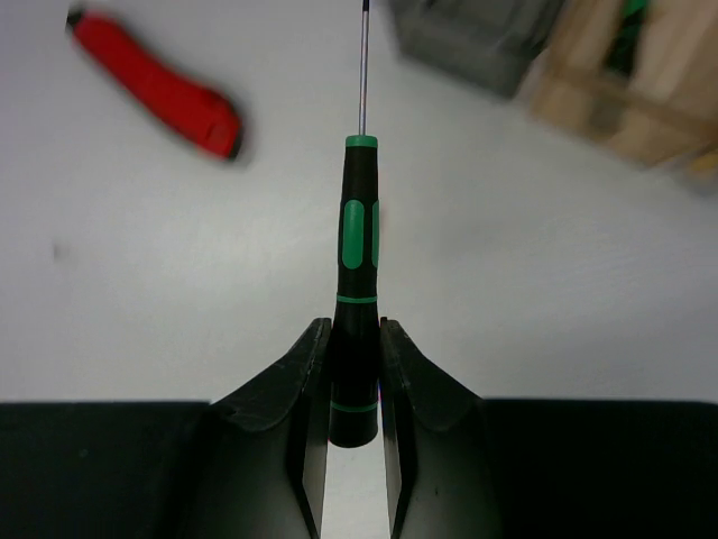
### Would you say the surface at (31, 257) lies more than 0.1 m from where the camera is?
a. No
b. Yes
b.

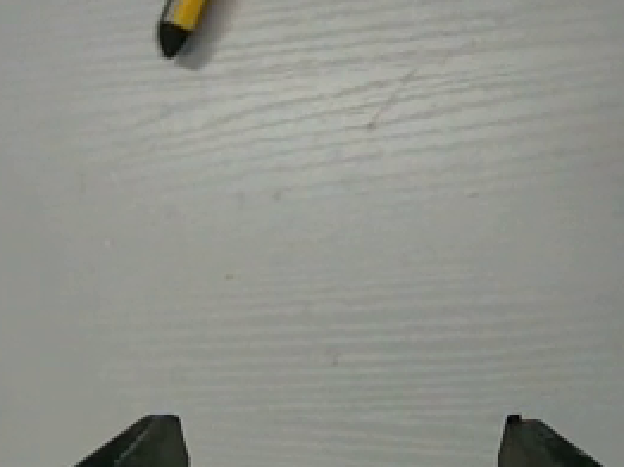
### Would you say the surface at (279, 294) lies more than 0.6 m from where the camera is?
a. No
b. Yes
a.

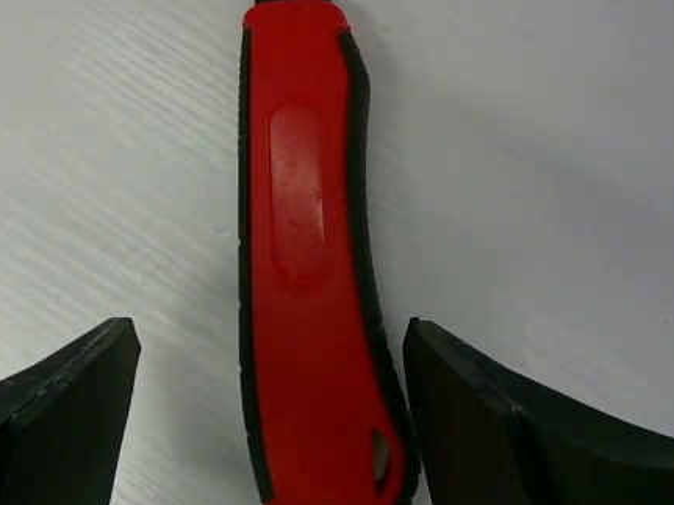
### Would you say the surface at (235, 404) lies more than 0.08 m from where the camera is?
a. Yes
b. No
a.

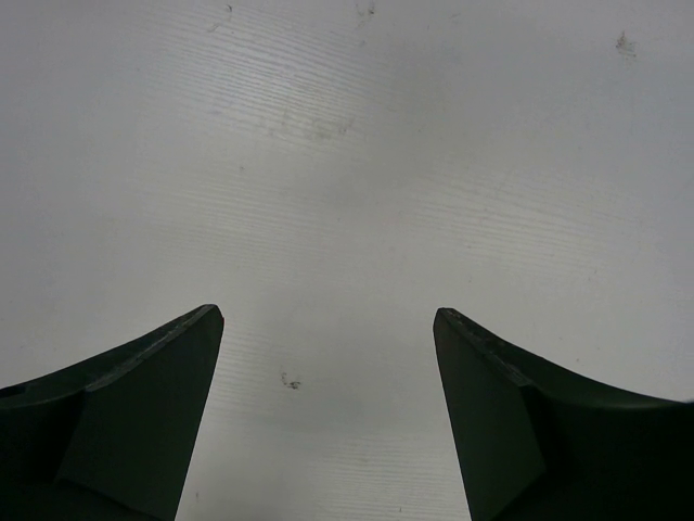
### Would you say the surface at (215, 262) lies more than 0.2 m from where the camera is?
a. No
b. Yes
b.

